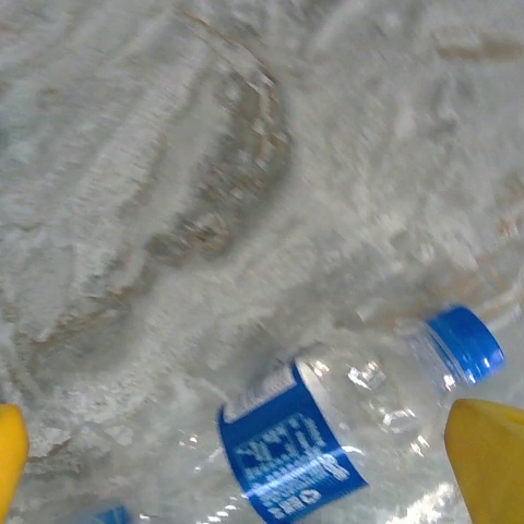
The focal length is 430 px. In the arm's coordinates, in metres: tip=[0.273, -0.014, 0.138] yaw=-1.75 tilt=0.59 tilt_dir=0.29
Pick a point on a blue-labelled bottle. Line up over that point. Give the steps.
Blue-labelled bottle: at (312, 437)
Spot straight below the gripper: (298, 363)
Gap right in the picture ≈ 0.007 m
Gap up in the picture ≈ -0.024 m
Picture right, in the arm's axes = (cos(yaw), sin(yaw)) = (cos(-1.75), sin(-1.75)) = (-0.178, -0.984)
Picture up, in the arm's axes = (-sin(yaw), cos(yaw)) = (0.984, -0.178)
Move = gap right × picture right + gap up × picture up = 0.007 × (-0.178, -0.984) + (-0.024) × (0.984, -0.178) = (-0.025, -0.003) m
New position = tip + move = (0.273, -0.014) + (-0.025, -0.003) = (0.248, -0.017) m
Distance to move = √((-0.025)² + (-0.003)²) = 0.025 m
Lined up before moving (within 0.02 m)? 0.025 ≥ 0.02, so no
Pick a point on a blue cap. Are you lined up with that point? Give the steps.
Blue cap: at (467, 338)
Spot straight below the gripper: (298, 363)
Gap right in the picture ≈ 0.065 m
Gap up in the picture ≈ 0.010 m
Picture right, in the arm's axes = (cos(yaw), sin(yaw)) = (cos(-1.75), sin(-1.75)) = (-0.178, -0.984)
Picture up, in the arm's axes = (-sin(yaw), cos(yaw)) = (0.984, -0.178)
Move = gap right × picture right + gap up × picture up = 0.065 × (-0.178, -0.984) + 0.010 × (0.984, -0.178) = (-0.002, -0.066) m
New position = tip + move = (0.273, -0.014) + (-0.002, -0.066) = (0.271, -0.080) m
Distance to move = √((-0.002)² + (-0.066)²) = 0.066 m
Lined up (within 0.02 m)? 0.066 ≥ 0.02, so no
